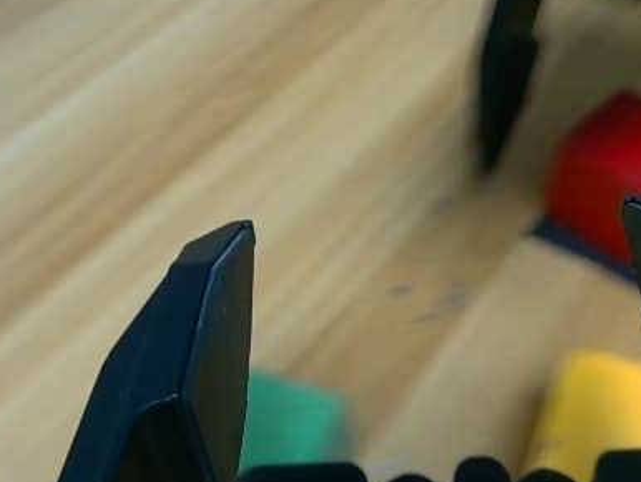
### How far does the surface at (115, 128) lie from the point of view of this shot (centimetres)? Format: JSON
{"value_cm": 30.7}

### Please compare the surface at (193, 102) and the surface at (452, 447) and say which is nearer to the camera. Format: JSON
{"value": "surface at (452, 447)"}

### Need depth of the surface at (178, 98) from the camera. Report lengths in centimetres. Format: JSON
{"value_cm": 31.5}

### Would you say the surface at (77, 50) sits under 10 cm away from the camera? Format: JSON
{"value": false}

### Quick one: depth of the surface at (512, 323) (centimetres)? Format: JSON
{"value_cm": 22.5}

### How far away does the surface at (198, 107) sit from the point where this was shot (centimetres)? Format: JSON
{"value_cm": 30.9}

### Checking: how far is the surface at (178, 98) from the surface at (452, 447) (centimetres)? Format: JSON
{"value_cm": 20.4}

